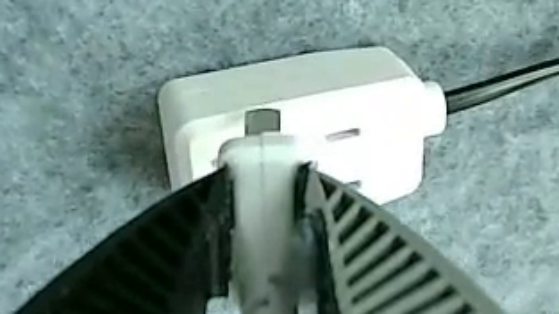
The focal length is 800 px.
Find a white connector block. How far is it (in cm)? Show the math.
Position in the image: (354, 107)
Edge pixels: (163, 125), (443, 125)
Span in the image = 443 - 163 = 280 px
Physical span ≈ 5.5 cm
Distance = focal length * physical span / span in the image = 800 * 5.5 / 280 = 15.7 cm
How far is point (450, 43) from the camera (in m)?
0.172
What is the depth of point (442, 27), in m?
0.169
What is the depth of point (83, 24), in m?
0.146
